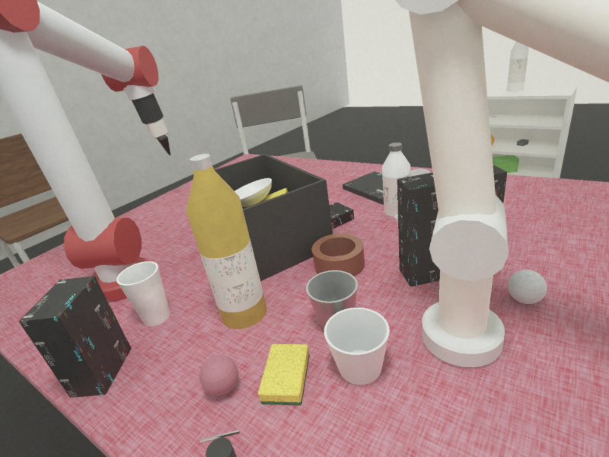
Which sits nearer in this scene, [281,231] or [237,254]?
[237,254]

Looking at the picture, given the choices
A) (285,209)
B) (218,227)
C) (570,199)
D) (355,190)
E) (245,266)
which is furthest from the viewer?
(355,190)

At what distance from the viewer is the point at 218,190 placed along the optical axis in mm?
572

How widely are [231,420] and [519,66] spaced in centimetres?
202.4

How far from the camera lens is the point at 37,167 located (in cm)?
214.1

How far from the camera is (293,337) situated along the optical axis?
2.102 ft

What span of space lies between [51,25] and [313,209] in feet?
1.94

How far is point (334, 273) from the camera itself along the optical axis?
0.65m

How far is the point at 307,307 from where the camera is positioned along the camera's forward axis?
2.305 ft

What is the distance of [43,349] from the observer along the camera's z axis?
0.54 metres

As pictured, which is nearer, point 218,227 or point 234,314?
point 218,227

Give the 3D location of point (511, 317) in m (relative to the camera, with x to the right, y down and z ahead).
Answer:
(0.338, 0.145, 0.610)

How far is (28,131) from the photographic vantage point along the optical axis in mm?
645

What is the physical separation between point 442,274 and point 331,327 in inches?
7.00

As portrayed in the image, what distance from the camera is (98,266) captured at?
31.36 inches

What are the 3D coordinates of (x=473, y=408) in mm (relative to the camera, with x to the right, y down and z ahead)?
(220, 234, 483)

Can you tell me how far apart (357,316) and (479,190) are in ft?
0.84

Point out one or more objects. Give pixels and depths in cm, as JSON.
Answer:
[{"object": "bowl", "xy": [252, 190], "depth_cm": 95.6}, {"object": "sponge", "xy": [285, 375], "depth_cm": 54.3}, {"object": "bottle", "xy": [390, 175], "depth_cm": 91.1}, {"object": "cup", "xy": [145, 292], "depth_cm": 67.6}]
